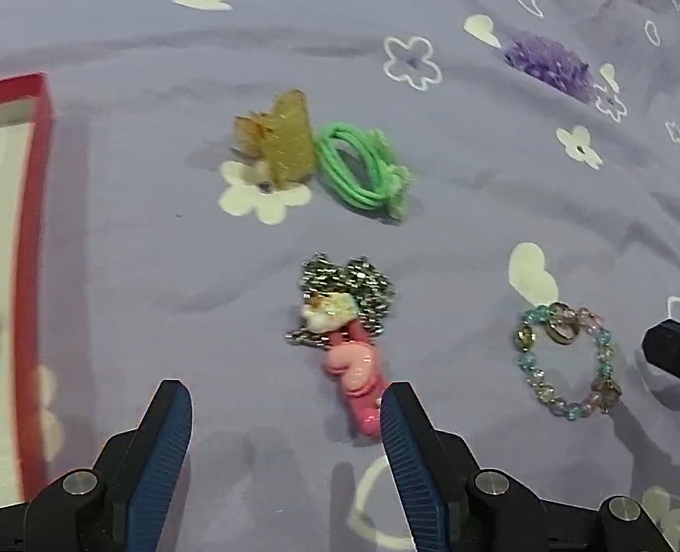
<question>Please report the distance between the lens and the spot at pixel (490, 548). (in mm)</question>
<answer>I'd say 64 millimetres.</answer>
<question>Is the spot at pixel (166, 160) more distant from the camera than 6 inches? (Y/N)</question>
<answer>Y</answer>
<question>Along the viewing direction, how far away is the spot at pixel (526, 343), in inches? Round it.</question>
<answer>Around 8 inches.</answer>
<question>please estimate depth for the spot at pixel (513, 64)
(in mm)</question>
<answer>I'd say 343 millimetres.</answer>
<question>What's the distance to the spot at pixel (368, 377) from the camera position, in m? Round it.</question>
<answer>Estimated at 0.17 metres.</answer>
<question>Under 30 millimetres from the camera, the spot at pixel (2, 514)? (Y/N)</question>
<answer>N</answer>
